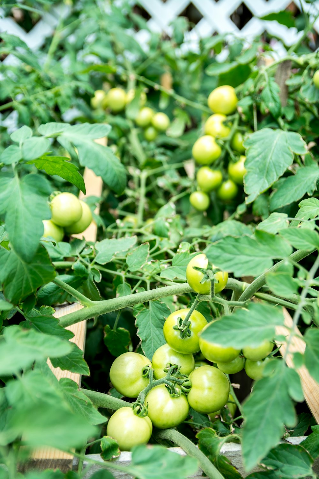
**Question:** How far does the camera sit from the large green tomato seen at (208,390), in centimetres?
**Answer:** Close to 60.1 centimetres.

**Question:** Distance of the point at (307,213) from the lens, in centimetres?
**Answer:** The camera is 59.8 centimetres from the point at (307,213).

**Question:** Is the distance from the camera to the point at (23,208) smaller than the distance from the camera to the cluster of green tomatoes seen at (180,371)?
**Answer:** Yes

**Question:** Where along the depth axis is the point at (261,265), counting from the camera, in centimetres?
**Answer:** Its depth is about 49.1 centimetres.

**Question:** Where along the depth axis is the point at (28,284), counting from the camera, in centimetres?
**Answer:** It's 53.7 centimetres away.

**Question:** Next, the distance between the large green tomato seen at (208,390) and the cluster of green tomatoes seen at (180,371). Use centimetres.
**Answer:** Approximately 4.8 centimetres.

